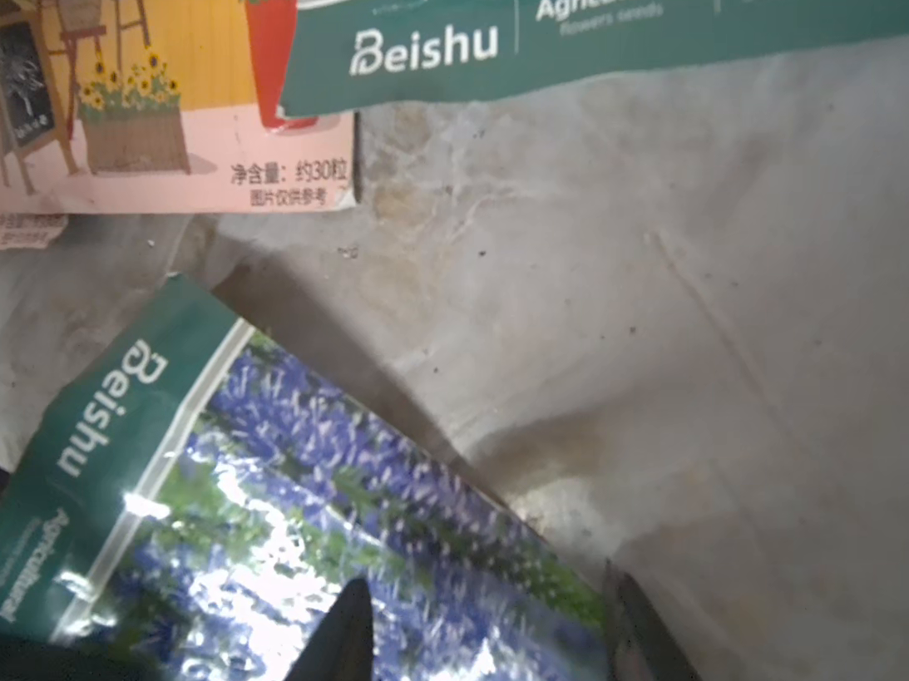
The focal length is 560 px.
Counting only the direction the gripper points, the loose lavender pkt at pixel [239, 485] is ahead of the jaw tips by 1.7 centimetres.
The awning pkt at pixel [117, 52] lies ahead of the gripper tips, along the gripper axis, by 7.4 centimetres.
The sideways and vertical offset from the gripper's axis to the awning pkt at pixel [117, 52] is 8.6 centimetres to the left and 7.6 centimetres up.
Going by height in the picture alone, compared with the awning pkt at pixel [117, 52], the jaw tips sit lower.
